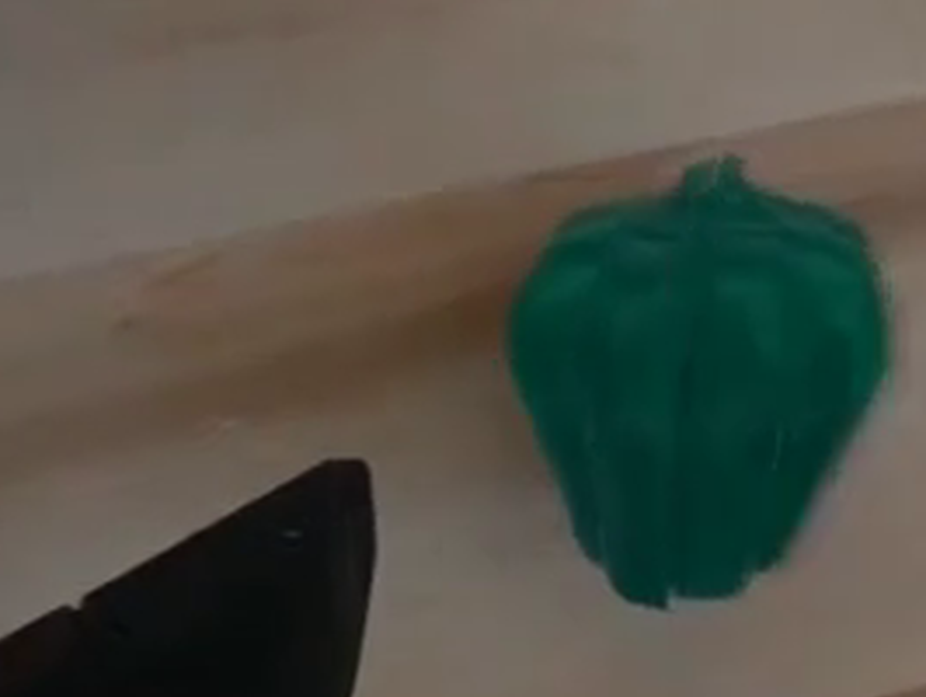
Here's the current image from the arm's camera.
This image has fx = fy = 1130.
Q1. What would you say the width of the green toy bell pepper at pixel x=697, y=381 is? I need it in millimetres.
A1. 46

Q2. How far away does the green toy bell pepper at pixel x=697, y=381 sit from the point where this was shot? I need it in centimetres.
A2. 13.2

